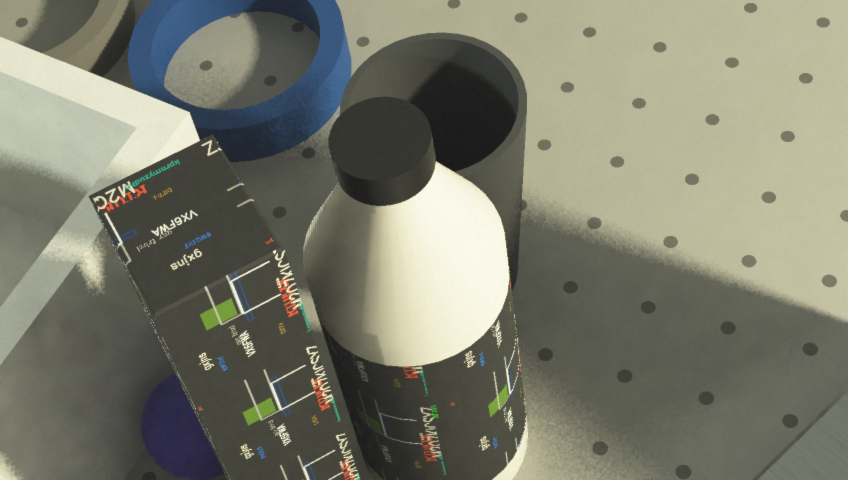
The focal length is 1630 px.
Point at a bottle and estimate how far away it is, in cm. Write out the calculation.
Location: (416, 304)
Opposite edges: (314, 303), (509, 280)
Apparent span = √((509 − 314)² + (303 − 280)²) = 196 px
Physical span ≈ 6.3 cm
Depth = focal length × physical span / apparent span = 1630 × 6.3 / 196 = 52.4 cm
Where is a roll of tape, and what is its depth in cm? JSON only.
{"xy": [262, 119], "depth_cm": 69.7}
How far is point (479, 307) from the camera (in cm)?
50.8
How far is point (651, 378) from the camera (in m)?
0.637
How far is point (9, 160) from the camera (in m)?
0.666
